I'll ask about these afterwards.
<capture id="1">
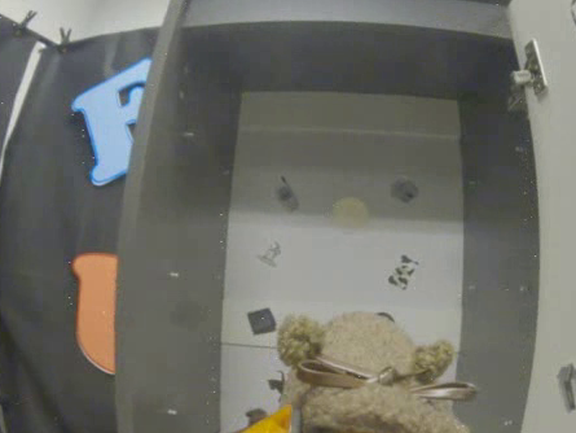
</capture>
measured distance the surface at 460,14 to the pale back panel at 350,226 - 359 mm
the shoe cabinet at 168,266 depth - 402 mm
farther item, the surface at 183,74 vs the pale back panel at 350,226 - the pale back panel at 350,226
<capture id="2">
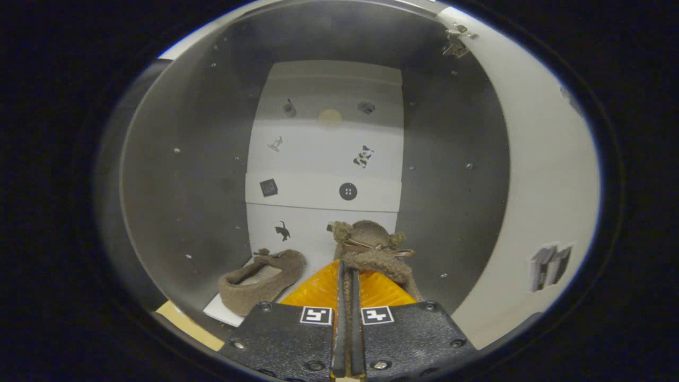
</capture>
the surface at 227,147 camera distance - 248 mm
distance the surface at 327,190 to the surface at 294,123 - 185 mm
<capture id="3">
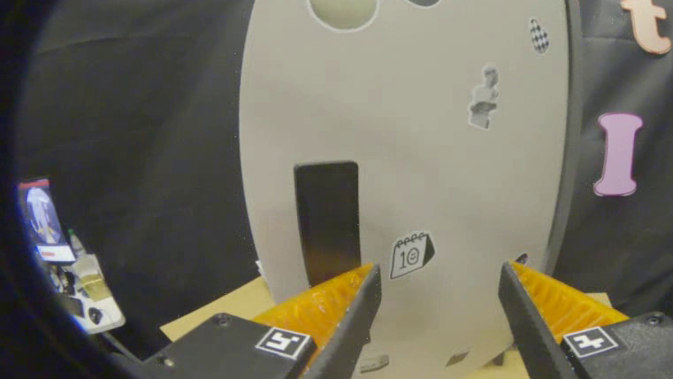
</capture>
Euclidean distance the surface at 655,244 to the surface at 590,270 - 266 mm
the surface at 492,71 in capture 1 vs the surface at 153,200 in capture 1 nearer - the surface at 153,200 in capture 1
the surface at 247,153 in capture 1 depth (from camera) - 643 mm
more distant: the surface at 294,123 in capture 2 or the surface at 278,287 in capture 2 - the surface at 294,123 in capture 2
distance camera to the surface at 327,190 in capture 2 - 359 mm
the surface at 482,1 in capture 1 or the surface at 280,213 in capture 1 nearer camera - the surface at 482,1 in capture 1
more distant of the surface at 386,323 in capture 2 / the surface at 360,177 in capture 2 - the surface at 360,177 in capture 2
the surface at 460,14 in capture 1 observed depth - 361 mm
